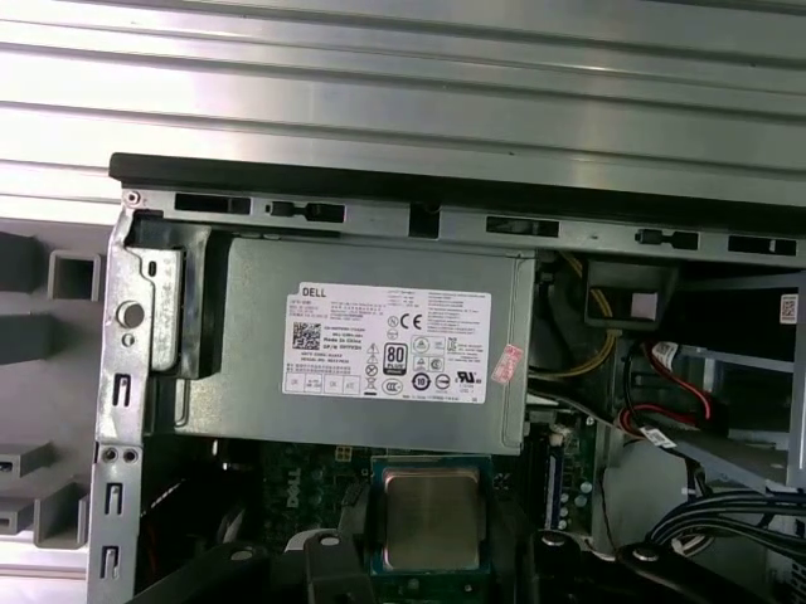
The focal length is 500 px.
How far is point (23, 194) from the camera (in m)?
0.339
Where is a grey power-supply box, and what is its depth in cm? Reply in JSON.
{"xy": [367, 341], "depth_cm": 19.0}
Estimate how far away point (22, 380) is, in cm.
33.3
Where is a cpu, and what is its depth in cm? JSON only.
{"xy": [431, 519], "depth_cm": 15.1}
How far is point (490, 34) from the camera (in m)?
0.349
